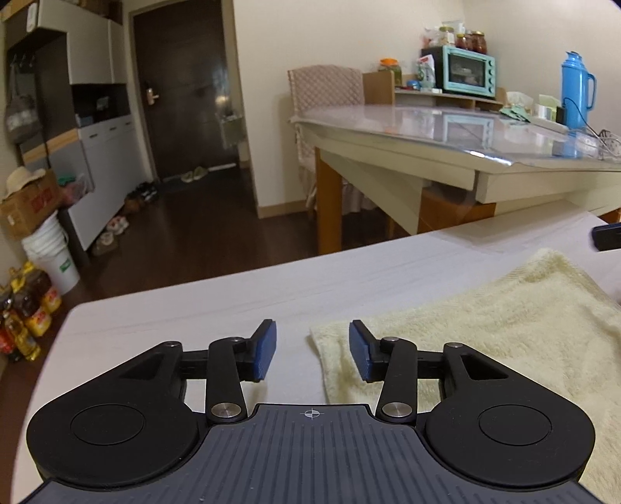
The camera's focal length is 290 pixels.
Distance of point <106, 256> from the lens?
1. 796 mm
2. 1645 mm

2. 1645 mm

In terms of distance to the camera, which is greater: point <98, 329> or point <330, 158>?
1. point <98, 329>
2. point <330, 158>

2. point <330, 158>

Give the depth of point <466, 166> relative to the camera.
1. 216 mm
2. 305 mm

2. 305 mm

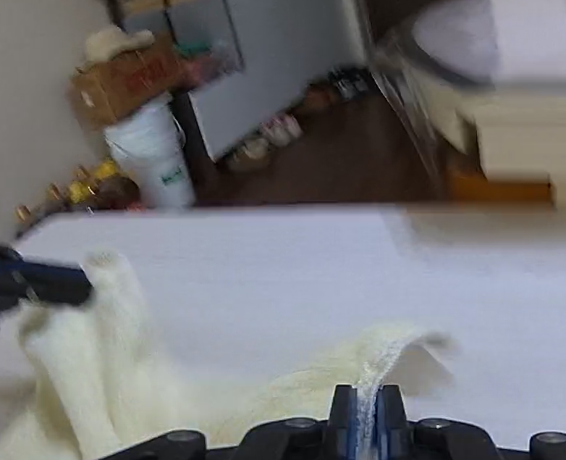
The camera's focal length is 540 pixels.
Distance of point <25, 16> from the lens?
1. 3164 mm
2. 1856 mm

2. 1856 mm

In terms of distance to the camera, which is greater: point <555, 297> or point <31, 124>?
1. point <31, 124>
2. point <555, 297>

1. point <31, 124>

Give the depth of point <6, 49> relative to the camera.
1. 3480 mm
2. 1807 mm

2. 1807 mm

